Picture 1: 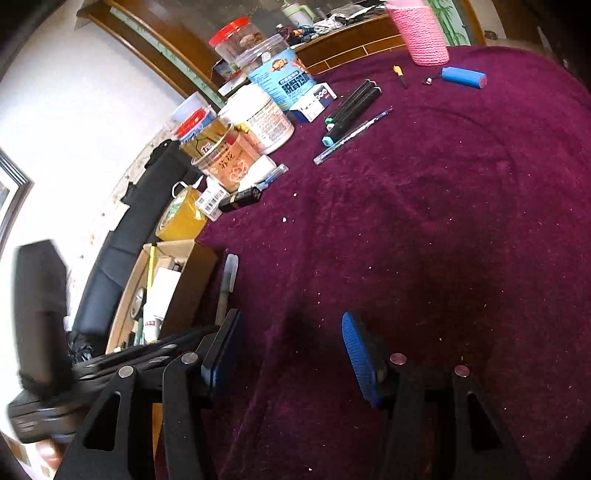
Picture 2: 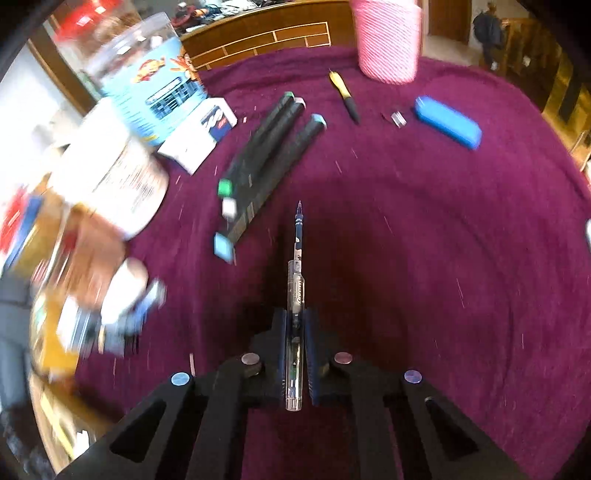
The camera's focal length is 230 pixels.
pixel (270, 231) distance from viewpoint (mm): 162
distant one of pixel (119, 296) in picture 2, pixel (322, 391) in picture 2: pixel (119, 296) in picture 2
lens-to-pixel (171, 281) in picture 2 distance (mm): 165
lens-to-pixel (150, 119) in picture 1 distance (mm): 1202
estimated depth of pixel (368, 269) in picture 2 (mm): 138
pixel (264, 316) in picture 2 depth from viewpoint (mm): 140
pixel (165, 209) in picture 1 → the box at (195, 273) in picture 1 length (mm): 1121
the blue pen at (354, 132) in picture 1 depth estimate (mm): 238
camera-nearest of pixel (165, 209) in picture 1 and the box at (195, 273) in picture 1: box at (195, 273) in picture 1
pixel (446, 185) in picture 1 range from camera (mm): 142
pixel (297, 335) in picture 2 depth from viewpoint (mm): 112
